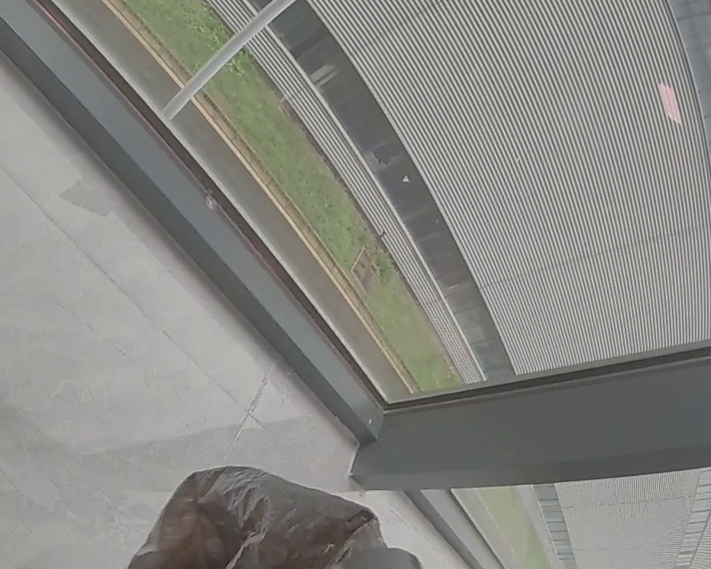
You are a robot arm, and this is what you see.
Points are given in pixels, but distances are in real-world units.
Going straight from the spot at pixel [504, 290] to the spot at pixel [624, 399] covers 24.0 cm.
Of the spot at pixel [504, 290] and the spot at pixel [353, 66], nearest the camera position is the spot at pixel [353, 66].
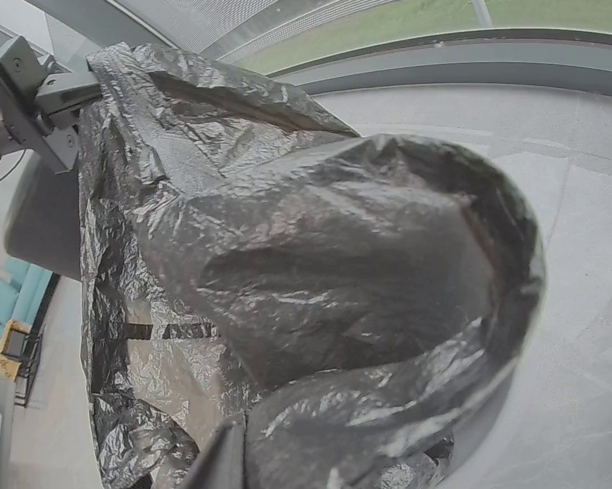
Going straight from the spot at pixel [454, 97] to the spot at pixel [54, 236] covers 65.2 cm.
Of the spot at pixel [488, 117] and the spot at pixel [70, 134], nearest the camera position is the spot at pixel [70, 134].
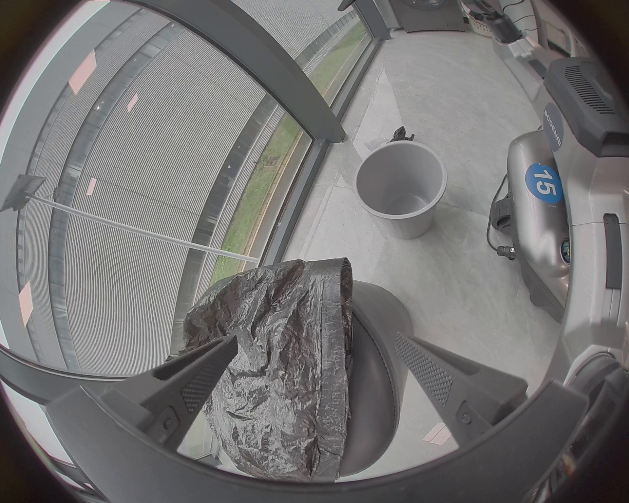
Going straight from the spot at pixel [365, 345] to the spot at pixel [401, 293] covers 43.7 cm.
Of the spot at pixel [378, 403] and the spot at pixel [281, 198], nearest the camera position is the spot at pixel [378, 403].
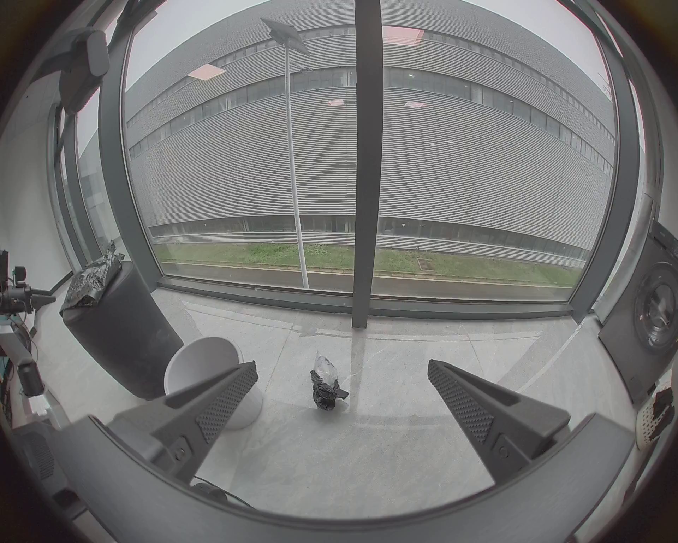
Going straight from the spot at pixel [320, 104] to the spot at pixel [251, 174] covers 36.1 cm.
Of the spot at pixel [309, 371] and the spot at pixel [321, 386], nearest the camera position is the spot at pixel [321, 386].
